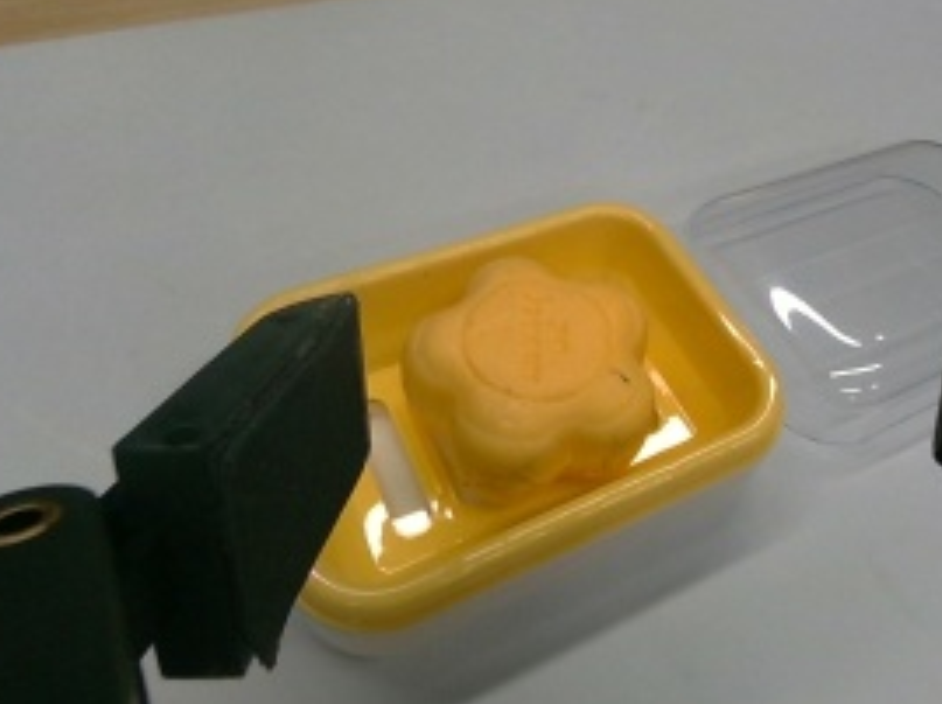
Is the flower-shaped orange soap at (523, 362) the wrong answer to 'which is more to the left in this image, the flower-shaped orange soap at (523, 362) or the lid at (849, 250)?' No.
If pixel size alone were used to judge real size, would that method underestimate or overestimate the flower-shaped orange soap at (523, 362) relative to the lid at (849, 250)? Overestimate.
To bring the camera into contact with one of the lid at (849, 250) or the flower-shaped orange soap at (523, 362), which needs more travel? The lid.
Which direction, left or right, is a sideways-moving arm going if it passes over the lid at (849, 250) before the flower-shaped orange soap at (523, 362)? Left.
